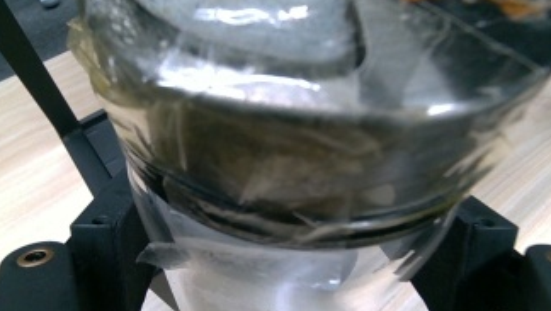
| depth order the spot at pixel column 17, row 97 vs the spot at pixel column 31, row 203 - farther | The spot at pixel column 17, row 97 |
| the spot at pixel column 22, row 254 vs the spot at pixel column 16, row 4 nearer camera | The spot at pixel column 22, row 254 |
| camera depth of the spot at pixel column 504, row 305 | 76 mm |
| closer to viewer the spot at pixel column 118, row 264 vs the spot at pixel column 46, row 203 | The spot at pixel column 118, row 264 |
